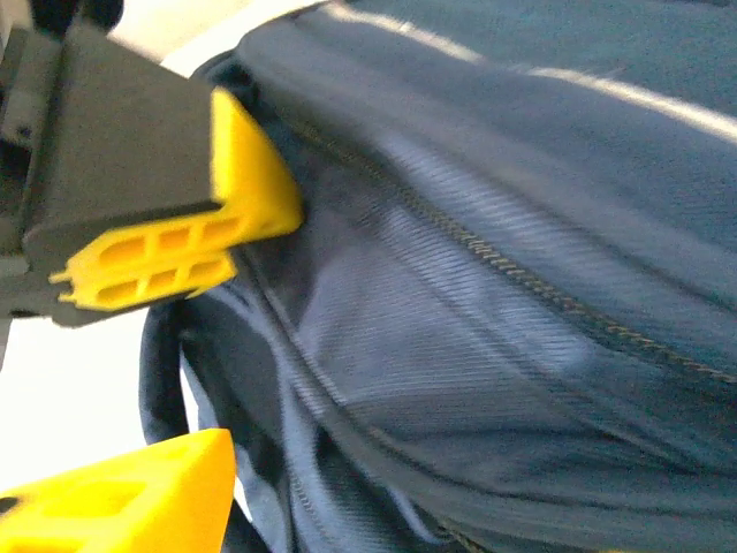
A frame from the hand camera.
Q1. Tell me the distance from the camera to the spot at pixel 84,478. [m]
A1. About 0.07 m

Q2. Of the spot at pixel 80,166 and the spot at pixel 33,376, which is a longer way from the camera?
A2. The spot at pixel 33,376

Q3. Could you tell me how far apart the spot at pixel 643,486 and the spot at pixel 43,342 really are, in m?
A3. About 0.38 m

